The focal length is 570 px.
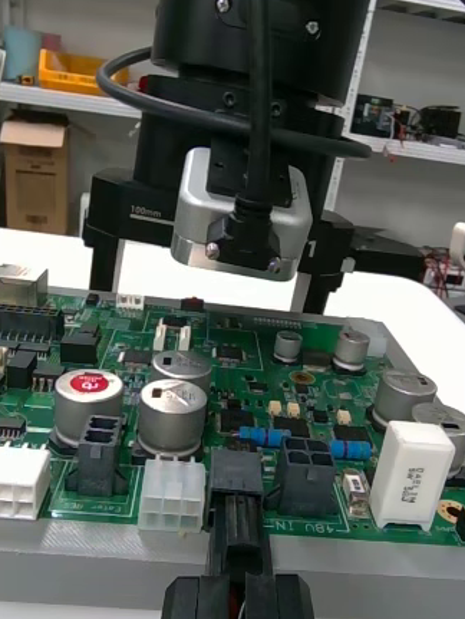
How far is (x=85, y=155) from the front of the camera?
277.3 centimetres

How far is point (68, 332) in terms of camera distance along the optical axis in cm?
22.4

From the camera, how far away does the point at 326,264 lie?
0.24 meters

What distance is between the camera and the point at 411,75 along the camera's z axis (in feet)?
9.45

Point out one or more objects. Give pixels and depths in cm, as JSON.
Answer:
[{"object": "black plug", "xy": [233, 473], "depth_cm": 13.4}, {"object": "harness", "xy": [240, 534], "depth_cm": 11.5}]

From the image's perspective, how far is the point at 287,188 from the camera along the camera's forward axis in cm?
17.8

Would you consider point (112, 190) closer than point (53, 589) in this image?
No

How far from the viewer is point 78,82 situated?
2.36 metres

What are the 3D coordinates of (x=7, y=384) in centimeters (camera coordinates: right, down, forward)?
(-7.2, 2.4, 18.1)

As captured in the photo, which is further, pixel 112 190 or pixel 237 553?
pixel 112 190

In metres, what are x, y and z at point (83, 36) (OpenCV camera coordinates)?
(-0.696, -1.281, 2.721)

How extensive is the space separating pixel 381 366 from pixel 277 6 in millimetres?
140

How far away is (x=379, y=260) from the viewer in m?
2.74

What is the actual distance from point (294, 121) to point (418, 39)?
3.02 metres

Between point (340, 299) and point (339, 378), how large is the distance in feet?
1.87

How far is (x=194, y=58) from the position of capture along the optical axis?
216mm

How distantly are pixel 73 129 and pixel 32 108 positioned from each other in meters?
0.21

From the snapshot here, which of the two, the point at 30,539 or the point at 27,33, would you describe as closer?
the point at 30,539
